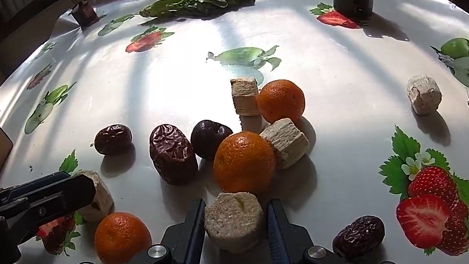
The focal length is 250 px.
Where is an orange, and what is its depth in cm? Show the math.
Location: (245, 158)
Opposite edges: (213, 161), (275, 162)
Size in pixels = sqrt((275 - 213)^2 + (162 - 161)^2) = 62 px
True size ≈ 3.1 cm
Distance = focal length * true size / size in pixels = 250 * 3.1 / 62 = 12.5 cm
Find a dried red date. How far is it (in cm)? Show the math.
Location: (172, 152)
Opposite edges: (153, 162), (191, 145)
Size in pixels = sqrt((191 - 153)^2 + (162 - 145)^2) = 42 px
True size ≈ 2.4 cm
Distance = focal length * true size / size in pixels = 250 * 2.4 / 42 = 14.3 cm
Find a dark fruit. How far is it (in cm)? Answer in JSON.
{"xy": [357, 239], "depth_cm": 9.5}
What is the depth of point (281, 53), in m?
0.224
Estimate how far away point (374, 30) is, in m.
0.233
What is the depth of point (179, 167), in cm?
13.2
